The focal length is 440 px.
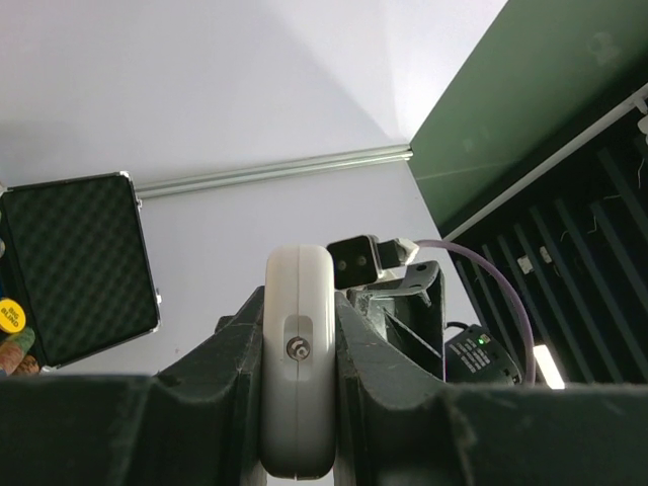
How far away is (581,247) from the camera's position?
6.960ft

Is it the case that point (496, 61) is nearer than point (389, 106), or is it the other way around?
point (389, 106)

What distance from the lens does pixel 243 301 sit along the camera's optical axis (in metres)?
0.956

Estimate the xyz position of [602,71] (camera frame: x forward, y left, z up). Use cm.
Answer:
(182.3, -112.7, 69.6)

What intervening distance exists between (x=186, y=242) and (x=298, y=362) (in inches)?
36.78

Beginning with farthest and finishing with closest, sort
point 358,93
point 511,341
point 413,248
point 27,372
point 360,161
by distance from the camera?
1. point 511,341
2. point 360,161
3. point 358,93
4. point 27,372
5. point 413,248

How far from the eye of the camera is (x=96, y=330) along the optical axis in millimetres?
737

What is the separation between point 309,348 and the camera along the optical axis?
0.312ft

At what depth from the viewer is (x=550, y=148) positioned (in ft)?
6.997

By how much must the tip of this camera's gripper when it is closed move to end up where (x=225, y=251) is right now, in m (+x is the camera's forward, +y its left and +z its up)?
(0.842, 0.218, 0.000)

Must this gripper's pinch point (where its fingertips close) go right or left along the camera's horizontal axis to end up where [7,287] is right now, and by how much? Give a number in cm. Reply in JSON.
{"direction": "left", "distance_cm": 47.2}

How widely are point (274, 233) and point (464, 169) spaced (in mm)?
1635

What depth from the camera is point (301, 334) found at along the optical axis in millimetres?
97

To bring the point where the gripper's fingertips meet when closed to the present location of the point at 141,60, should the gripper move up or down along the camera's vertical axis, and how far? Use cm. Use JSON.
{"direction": "up", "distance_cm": 30.5}

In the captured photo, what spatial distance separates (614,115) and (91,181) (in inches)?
76.23

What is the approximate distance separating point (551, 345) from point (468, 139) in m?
1.247

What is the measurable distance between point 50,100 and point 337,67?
502 millimetres

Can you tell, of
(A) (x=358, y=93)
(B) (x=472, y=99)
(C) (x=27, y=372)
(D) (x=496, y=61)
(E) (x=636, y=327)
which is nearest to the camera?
(C) (x=27, y=372)

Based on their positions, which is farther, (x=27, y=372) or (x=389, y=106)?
(x=389, y=106)

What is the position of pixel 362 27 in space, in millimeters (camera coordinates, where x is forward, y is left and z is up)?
(757, -66, 372)

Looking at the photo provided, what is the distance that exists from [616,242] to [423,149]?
0.930 meters

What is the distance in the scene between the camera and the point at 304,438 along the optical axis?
8.9cm

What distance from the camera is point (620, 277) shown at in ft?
6.735

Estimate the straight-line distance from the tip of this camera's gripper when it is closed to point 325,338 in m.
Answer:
0.052

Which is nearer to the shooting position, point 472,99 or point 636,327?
point 472,99

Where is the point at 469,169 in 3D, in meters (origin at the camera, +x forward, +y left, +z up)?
(2.390, -0.774, 0.394)

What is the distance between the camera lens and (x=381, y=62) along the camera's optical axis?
0.857 metres
